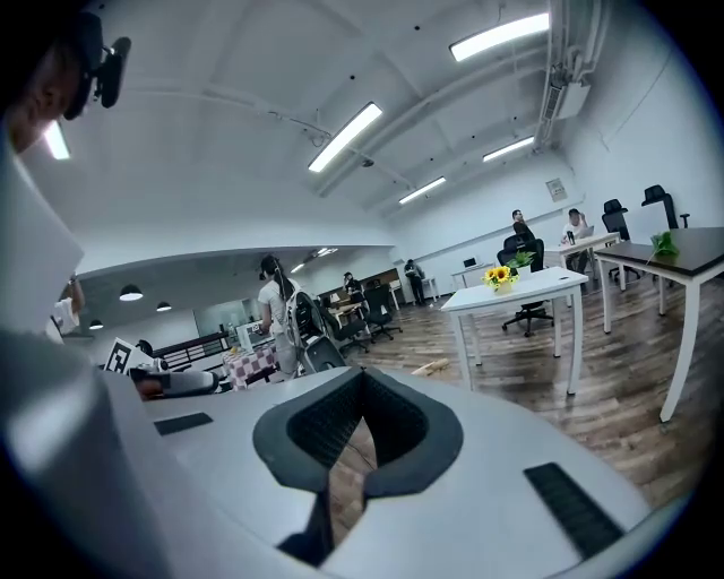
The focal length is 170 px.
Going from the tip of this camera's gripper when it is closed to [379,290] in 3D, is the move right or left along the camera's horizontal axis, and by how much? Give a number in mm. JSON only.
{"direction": "right", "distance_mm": 275}

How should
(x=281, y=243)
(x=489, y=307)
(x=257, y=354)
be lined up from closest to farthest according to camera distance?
(x=489, y=307) < (x=257, y=354) < (x=281, y=243)

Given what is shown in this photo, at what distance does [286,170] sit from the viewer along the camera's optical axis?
9.220 feet

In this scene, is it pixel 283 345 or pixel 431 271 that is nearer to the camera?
pixel 283 345

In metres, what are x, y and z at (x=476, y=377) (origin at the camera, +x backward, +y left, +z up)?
(-1.255, -0.996, -0.826)

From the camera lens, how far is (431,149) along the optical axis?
119.91 inches

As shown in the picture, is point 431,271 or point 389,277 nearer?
point 431,271

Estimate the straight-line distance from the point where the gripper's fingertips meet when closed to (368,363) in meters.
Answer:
2.426

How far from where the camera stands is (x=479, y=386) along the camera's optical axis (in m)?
1.138

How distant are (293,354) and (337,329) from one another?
1715 millimetres

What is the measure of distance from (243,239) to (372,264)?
14.403 feet

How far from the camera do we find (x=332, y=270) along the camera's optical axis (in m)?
6.397

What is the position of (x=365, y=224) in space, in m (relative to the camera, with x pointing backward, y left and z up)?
(-4.809, -0.041, 1.730)

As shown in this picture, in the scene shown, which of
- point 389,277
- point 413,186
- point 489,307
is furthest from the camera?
point 389,277

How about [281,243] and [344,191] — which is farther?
[344,191]

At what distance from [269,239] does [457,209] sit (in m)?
4.825

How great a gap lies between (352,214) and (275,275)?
352.0 centimetres

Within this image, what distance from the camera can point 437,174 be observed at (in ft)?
12.198

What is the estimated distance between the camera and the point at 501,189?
3.463 m

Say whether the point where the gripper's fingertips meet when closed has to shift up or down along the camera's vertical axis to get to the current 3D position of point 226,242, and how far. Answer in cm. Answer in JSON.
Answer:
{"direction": "up", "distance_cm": 71.0}

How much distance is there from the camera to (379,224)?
5.354m

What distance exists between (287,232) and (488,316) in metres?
3.873

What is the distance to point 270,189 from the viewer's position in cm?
288.3

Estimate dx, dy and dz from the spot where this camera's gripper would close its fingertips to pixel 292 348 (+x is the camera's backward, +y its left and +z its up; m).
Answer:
(-1.247, 0.609, -0.501)

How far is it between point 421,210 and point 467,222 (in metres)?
1.459

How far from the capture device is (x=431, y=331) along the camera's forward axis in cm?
273.7

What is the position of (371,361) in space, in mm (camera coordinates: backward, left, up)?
(-2337, -101, -1109)
